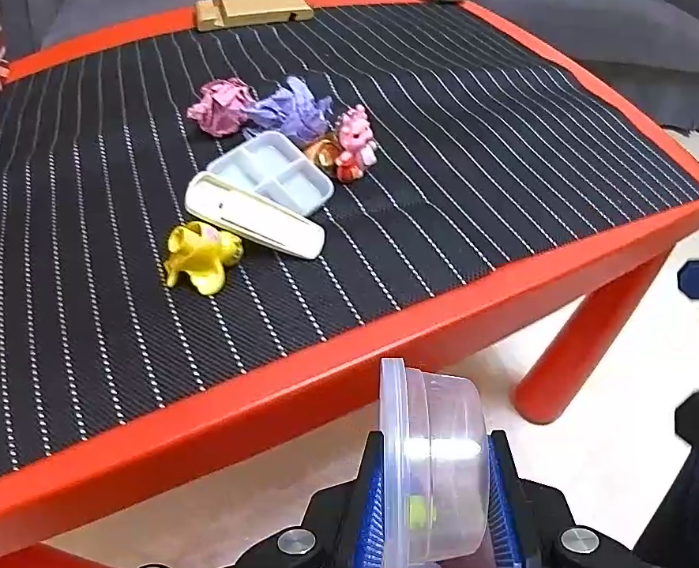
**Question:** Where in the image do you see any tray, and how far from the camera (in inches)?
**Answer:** 274,175, 10.6 inches

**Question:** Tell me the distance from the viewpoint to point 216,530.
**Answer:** 22.8 inches

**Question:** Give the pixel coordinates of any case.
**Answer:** 258,215

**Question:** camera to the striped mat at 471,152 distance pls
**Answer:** 13.2 inches

